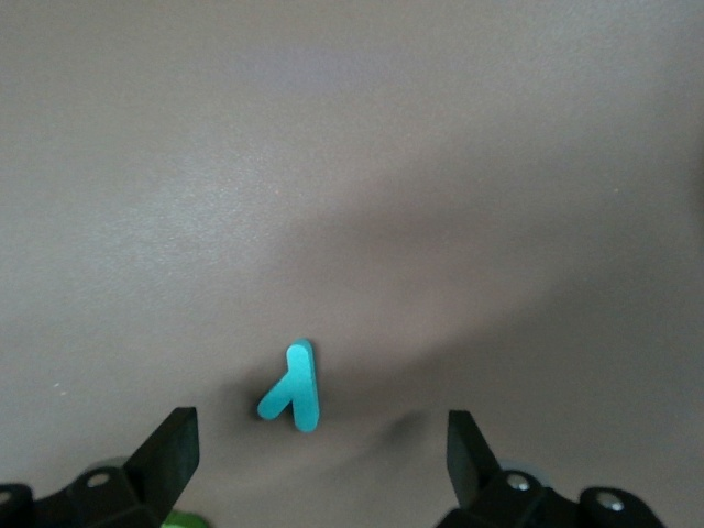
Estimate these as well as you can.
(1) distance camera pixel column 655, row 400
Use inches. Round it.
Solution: 7 in
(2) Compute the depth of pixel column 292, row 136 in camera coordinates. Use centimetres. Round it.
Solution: 16 cm
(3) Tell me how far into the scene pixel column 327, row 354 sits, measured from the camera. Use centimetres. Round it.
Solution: 17 cm
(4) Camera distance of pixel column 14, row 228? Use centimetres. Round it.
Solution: 17 cm
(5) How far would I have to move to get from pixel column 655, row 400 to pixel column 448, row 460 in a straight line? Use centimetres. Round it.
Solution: 9 cm
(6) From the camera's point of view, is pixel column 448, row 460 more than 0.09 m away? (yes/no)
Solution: yes
